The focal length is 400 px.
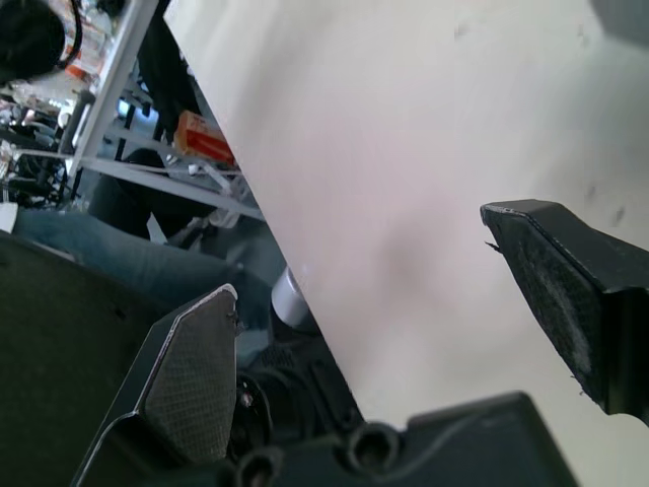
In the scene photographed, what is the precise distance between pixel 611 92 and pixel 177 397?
0.178 metres

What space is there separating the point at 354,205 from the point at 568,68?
108 mm

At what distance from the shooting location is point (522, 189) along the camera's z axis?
15.5 centimetres

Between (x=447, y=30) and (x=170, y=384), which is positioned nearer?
(x=170, y=384)

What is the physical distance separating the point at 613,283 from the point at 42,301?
0.276m

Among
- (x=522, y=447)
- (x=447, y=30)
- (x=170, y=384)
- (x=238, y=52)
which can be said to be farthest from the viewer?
(x=238, y=52)

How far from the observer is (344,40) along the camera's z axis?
0.854 feet

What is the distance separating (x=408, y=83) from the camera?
0.699 ft

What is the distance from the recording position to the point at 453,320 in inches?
5.90

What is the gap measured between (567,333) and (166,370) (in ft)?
0.244

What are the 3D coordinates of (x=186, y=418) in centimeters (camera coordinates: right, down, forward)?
(-2.6, 3.3, 7.3)

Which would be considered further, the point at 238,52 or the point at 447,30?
the point at 238,52

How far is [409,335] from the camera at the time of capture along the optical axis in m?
0.158

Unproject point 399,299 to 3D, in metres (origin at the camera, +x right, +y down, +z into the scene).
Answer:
(0.031, 0.025, 0.167)

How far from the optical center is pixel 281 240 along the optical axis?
223 millimetres

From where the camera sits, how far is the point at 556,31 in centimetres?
17.1

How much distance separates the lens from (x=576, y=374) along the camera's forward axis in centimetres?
7.4

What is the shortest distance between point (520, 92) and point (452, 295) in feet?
0.311

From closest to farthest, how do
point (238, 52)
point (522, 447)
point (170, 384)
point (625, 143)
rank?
1. point (522, 447)
2. point (170, 384)
3. point (625, 143)
4. point (238, 52)

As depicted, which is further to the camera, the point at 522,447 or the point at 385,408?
the point at 385,408

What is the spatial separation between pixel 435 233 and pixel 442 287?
0.024 metres

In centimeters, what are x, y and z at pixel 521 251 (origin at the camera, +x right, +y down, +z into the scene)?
(4.2, 0.2, 8.5)

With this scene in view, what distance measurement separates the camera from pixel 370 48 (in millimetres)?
242
